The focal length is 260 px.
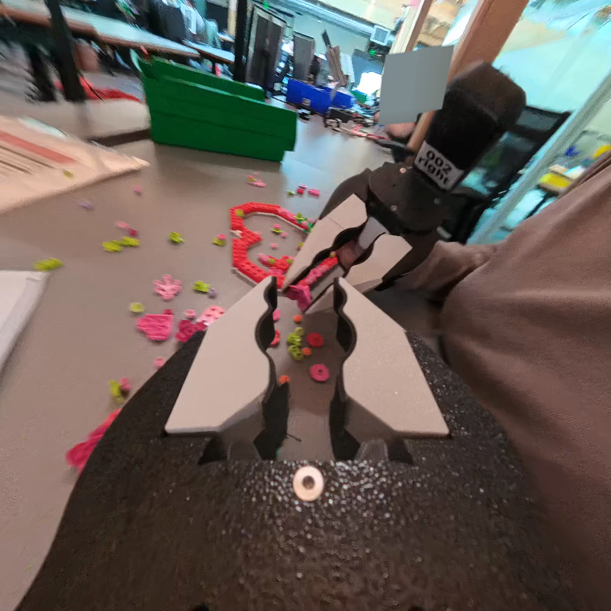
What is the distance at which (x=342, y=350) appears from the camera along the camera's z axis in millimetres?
243

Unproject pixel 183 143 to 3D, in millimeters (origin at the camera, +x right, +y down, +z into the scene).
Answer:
(-235, -311, 492)

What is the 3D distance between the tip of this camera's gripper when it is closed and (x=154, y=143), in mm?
513

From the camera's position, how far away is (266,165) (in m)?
0.558

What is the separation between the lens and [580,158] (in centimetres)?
293.7

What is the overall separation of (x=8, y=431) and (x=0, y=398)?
0.88 inches

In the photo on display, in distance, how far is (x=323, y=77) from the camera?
84.76 inches

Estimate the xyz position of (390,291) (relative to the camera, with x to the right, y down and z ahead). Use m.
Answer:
(0.112, -0.018, 0.340)

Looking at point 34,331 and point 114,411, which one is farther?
point 34,331

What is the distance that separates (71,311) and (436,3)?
704.2cm

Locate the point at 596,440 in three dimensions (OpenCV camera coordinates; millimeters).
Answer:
(153, 71, 135)

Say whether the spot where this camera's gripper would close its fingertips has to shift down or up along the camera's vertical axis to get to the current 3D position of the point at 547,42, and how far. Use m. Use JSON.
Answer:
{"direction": "up", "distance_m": 3.366}

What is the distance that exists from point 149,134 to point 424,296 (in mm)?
594

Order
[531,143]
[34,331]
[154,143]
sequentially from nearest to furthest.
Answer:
[34,331] → [154,143] → [531,143]

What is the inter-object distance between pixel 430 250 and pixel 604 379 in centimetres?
12.8

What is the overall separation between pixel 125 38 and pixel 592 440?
2.760 metres

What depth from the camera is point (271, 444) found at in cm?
16.6

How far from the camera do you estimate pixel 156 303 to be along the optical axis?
0.222m

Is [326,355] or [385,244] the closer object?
[385,244]

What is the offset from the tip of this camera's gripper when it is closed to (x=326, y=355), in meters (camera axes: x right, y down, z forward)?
(0.019, 0.061, 0.082)

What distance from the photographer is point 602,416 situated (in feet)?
0.455

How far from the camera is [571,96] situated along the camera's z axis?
9.322 ft

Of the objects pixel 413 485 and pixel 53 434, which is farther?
pixel 53 434

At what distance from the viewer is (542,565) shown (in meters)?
0.043

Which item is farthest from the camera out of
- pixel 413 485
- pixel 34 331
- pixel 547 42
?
pixel 547 42

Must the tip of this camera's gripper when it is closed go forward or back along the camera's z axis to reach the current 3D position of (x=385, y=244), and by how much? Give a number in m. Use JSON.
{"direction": "forward", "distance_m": 0.053}

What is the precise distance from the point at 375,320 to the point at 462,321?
0.619 ft
